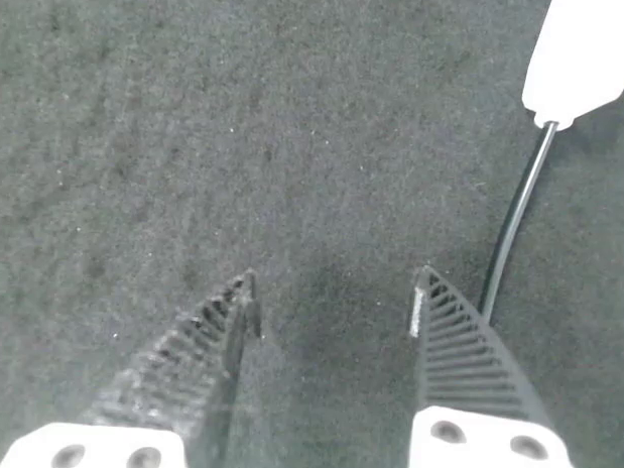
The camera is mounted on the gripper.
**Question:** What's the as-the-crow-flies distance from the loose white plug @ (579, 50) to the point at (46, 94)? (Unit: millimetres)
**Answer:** 170 millimeters

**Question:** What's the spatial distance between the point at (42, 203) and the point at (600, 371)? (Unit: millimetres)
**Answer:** 184 millimeters

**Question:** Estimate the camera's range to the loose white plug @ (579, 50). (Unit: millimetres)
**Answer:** 139 millimeters

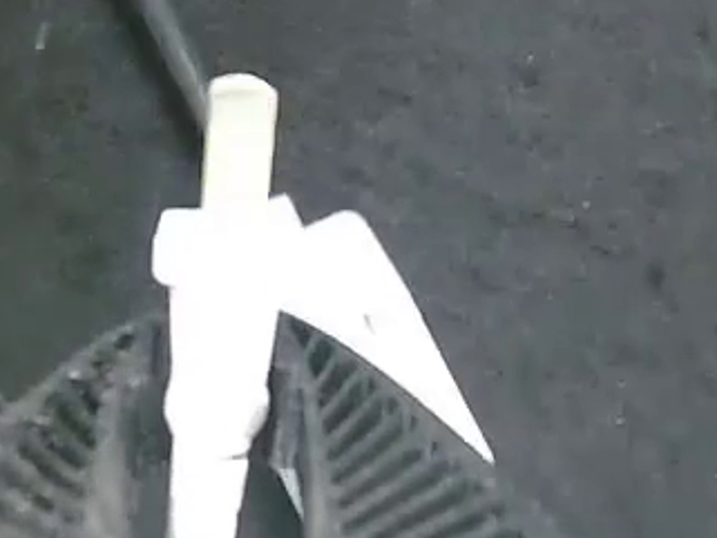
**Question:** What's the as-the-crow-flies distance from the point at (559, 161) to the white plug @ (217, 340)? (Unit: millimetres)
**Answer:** 100 millimeters

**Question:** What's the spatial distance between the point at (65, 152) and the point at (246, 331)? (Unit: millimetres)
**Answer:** 67 millimeters

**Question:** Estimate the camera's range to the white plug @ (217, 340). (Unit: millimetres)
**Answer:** 121 millimeters

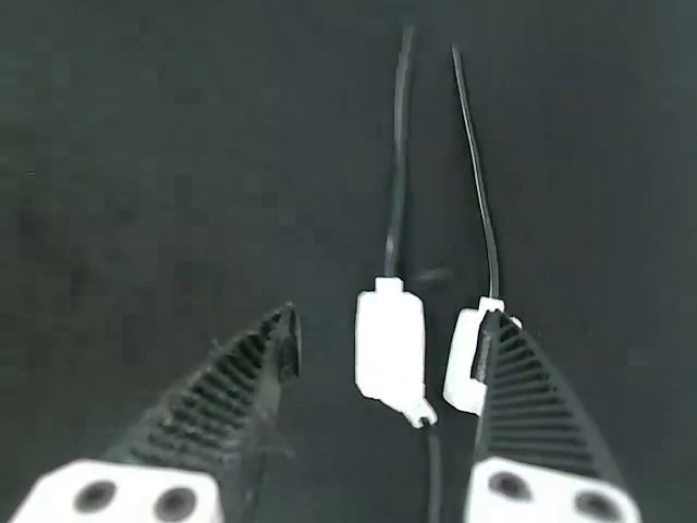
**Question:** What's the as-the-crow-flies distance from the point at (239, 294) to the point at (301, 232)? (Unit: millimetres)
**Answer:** 44 millimeters

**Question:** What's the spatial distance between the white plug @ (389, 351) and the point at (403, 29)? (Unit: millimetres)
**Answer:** 162 millimeters

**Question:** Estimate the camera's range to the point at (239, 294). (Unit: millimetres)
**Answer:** 244 millimeters

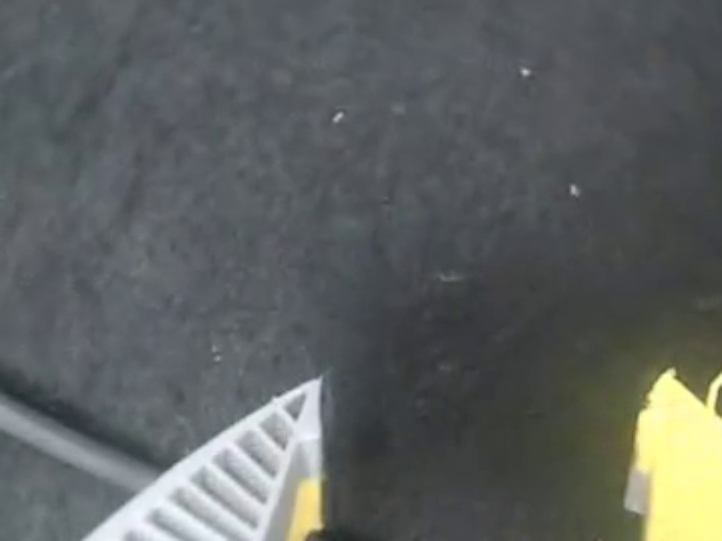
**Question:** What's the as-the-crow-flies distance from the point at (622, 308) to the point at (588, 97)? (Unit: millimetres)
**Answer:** 32 millimeters

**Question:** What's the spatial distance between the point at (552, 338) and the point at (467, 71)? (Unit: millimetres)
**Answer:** 42 millimeters

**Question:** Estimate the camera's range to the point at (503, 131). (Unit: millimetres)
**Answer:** 130 millimeters

